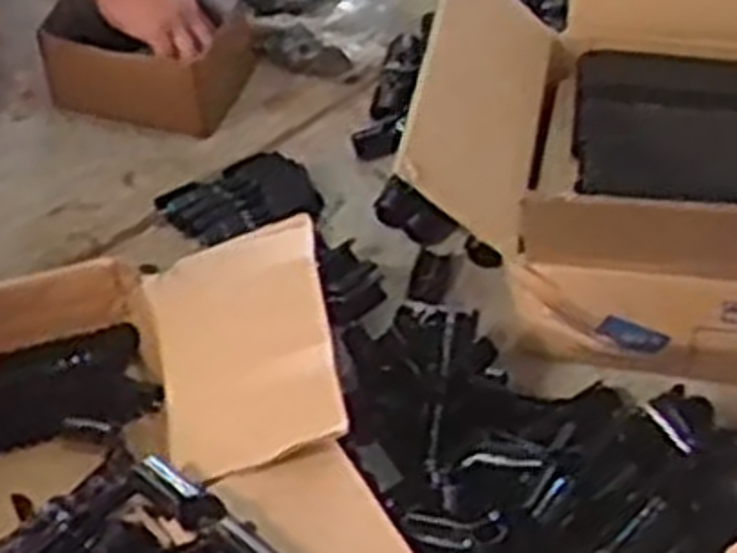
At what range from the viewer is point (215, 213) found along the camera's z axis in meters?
1.290

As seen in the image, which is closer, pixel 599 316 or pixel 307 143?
pixel 599 316

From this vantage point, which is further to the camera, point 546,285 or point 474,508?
point 546,285

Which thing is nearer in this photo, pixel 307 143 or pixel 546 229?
pixel 546 229

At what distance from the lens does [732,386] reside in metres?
1.128

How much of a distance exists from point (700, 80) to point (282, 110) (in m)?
0.433

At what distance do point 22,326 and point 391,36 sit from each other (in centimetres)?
53.8

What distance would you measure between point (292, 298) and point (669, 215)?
0.294m

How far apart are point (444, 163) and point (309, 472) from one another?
0.287m

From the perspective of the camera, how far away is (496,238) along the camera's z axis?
1.085 m

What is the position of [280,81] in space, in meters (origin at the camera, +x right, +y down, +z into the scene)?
(-0.096, -0.212, 1.424)

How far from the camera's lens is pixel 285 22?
1.448 meters

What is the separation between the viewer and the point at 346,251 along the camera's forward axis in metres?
1.269

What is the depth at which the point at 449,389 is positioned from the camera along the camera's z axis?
106.8 cm

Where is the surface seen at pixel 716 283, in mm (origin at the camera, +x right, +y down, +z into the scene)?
(279, 6, 1056)

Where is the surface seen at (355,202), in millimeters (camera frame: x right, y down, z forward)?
(-13, -74, 1308)

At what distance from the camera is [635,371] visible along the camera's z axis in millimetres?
1148

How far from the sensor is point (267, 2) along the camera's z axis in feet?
4.821

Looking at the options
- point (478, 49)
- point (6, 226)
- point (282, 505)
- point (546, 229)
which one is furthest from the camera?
point (6, 226)

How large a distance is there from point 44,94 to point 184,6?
22.3 cm

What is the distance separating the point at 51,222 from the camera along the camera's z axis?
4.359ft

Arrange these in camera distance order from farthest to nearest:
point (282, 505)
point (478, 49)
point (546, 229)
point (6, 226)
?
point (6, 226) → point (478, 49) → point (546, 229) → point (282, 505)

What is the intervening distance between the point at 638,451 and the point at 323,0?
0.682 m
